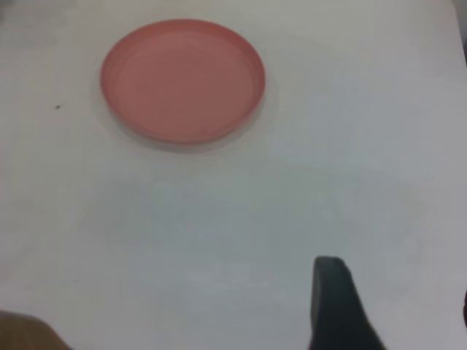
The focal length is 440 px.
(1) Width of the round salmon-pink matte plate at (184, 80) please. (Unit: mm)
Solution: 203 mm
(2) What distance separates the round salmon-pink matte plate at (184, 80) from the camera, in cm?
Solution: 56.6 cm
